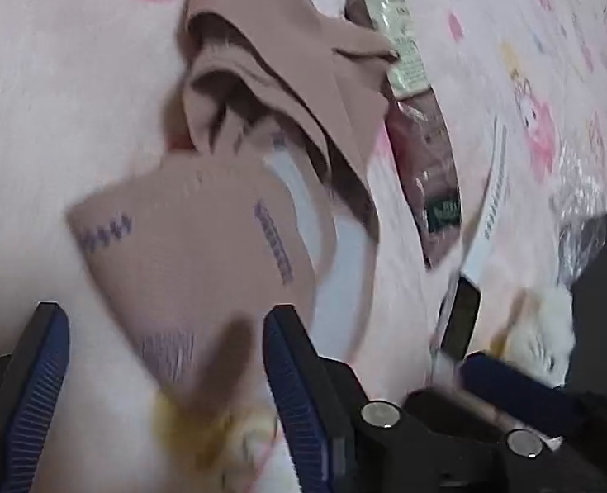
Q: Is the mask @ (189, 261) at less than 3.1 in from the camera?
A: No
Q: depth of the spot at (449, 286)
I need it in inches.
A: About 9.1 in
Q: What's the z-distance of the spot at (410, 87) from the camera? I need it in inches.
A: About 8.6 in
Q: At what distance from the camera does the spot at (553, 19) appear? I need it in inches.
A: About 18.1 in
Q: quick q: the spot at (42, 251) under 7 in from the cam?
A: Yes
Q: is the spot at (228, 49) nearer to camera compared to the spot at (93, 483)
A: No
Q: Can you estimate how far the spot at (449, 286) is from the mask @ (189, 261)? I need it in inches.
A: About 5.7 in
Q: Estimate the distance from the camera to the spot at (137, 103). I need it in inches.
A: About 4.8 in
